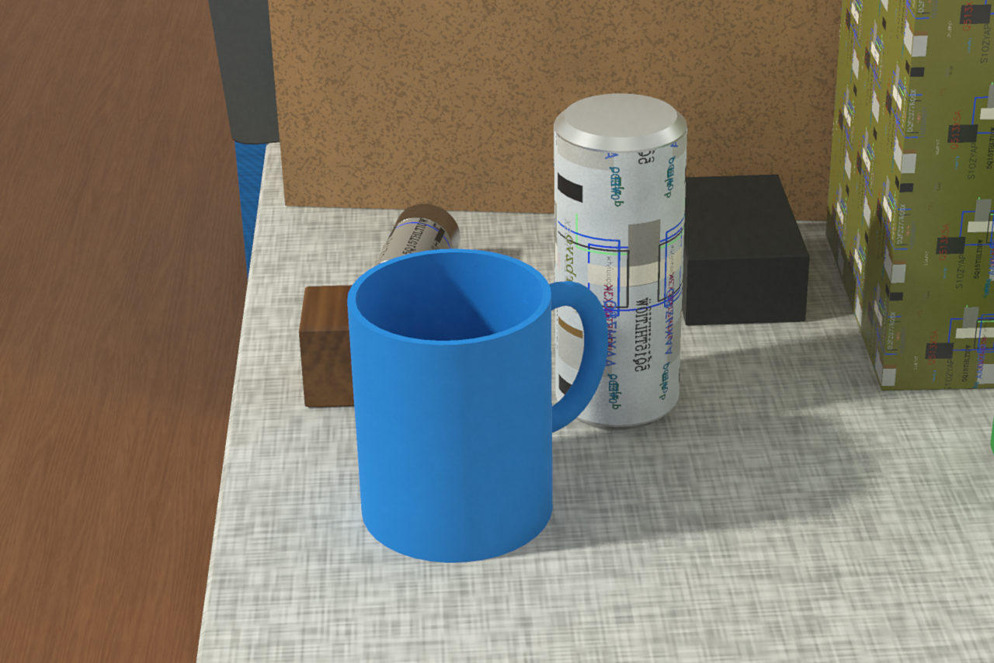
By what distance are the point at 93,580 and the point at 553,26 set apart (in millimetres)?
1530

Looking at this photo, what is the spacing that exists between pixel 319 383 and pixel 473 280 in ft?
0.351

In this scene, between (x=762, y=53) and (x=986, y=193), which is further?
(x=762, y=53)

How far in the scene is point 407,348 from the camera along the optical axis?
68.1 cm

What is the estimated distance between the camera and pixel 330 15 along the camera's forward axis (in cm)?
94.7

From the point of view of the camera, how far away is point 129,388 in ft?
8.859

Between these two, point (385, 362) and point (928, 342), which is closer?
point (385, 362)

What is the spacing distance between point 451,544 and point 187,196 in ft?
8.567

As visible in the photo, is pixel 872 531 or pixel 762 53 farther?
pixel 762 53

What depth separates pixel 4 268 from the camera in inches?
119.56

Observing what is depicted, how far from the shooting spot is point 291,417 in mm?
818

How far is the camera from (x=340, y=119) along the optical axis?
0.974 metres

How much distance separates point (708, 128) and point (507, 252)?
0.390 ft

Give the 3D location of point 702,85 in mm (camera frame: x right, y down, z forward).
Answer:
(102, -122, 944)

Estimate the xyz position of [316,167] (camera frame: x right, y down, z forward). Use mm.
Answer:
(-94, -85, 989)

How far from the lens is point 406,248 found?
88.3 centimetres

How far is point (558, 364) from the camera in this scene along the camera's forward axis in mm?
805

